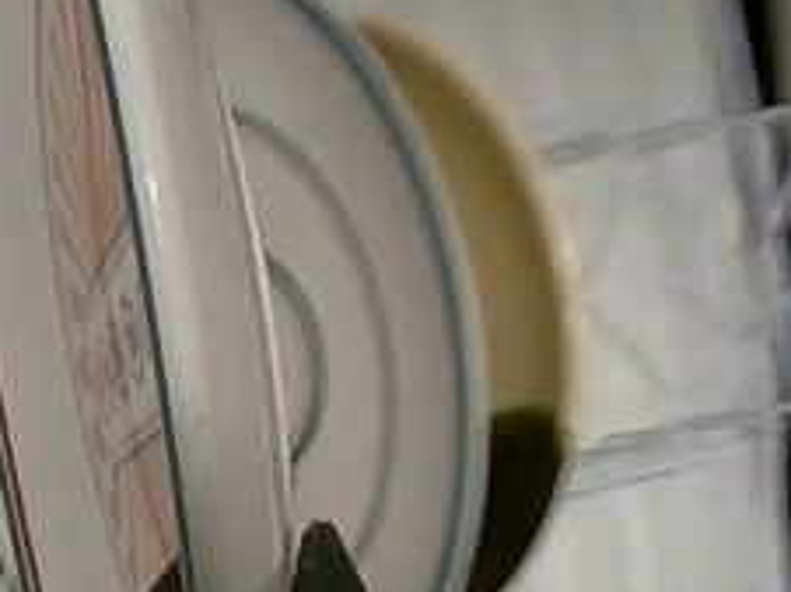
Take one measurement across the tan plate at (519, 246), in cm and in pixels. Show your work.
Physical size ≈ 10.1 cm
Edges: (452, 64), (535, 547)
Size in the image = √((535 − 452)² + (547 − 64)²) = 490 px
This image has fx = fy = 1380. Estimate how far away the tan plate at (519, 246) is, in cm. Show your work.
Distance from the camera = focal length × physical size / size in the image = 1380 × 10.1 / 490 = 28.4 cm
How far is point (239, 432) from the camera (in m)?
0.106
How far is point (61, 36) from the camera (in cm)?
18.4
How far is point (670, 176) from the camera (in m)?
0.461
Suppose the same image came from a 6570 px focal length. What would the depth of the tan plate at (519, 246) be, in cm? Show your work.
Distance from the camera = focal length × physical size / size in the image = 6570 × 10.1 / 490 = 135.4 cm
